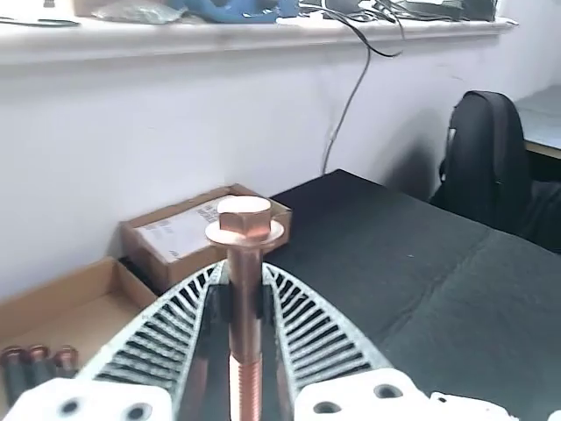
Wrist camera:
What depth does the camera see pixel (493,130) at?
34.6 inches
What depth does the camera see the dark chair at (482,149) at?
34.6 inches
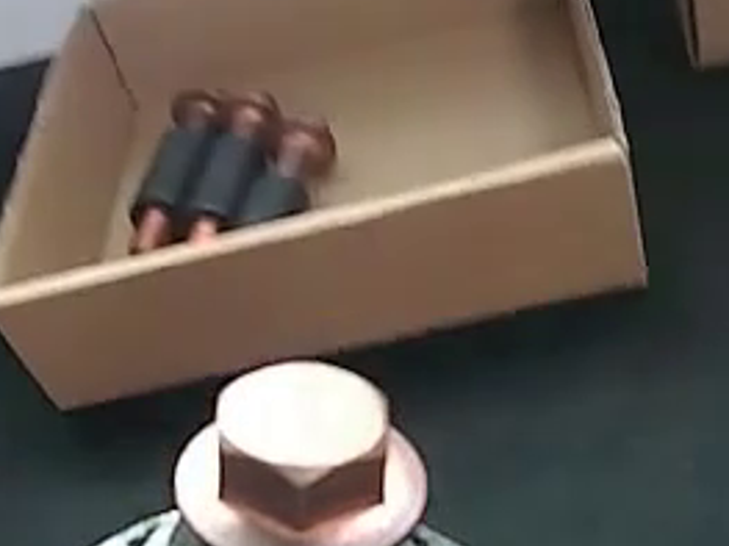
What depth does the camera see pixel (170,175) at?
14.2 inches
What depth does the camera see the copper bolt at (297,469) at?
4.3 inches
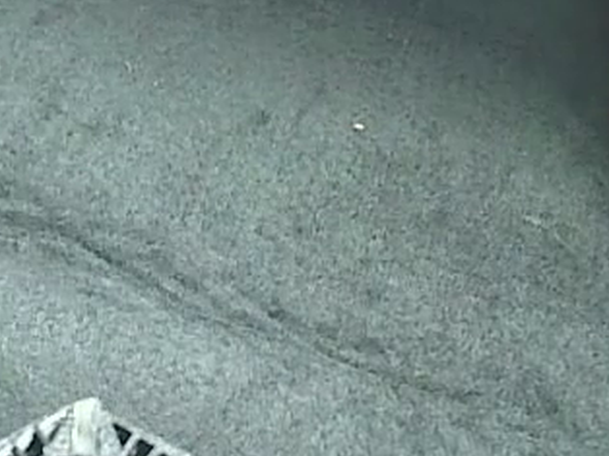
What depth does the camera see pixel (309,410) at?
7.7 inches
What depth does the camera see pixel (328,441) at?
7.6 inches
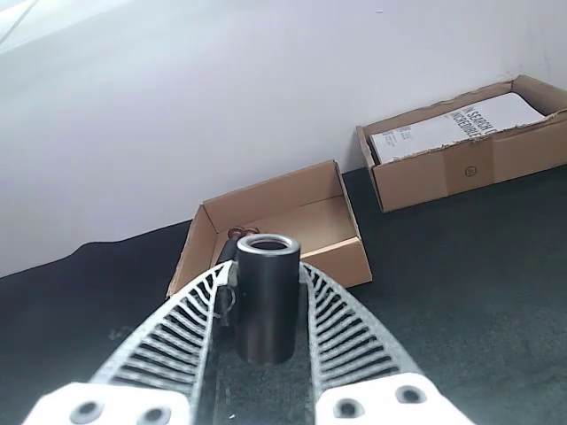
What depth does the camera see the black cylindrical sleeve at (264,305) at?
4.7 inches
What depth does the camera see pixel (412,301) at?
11.3 inches
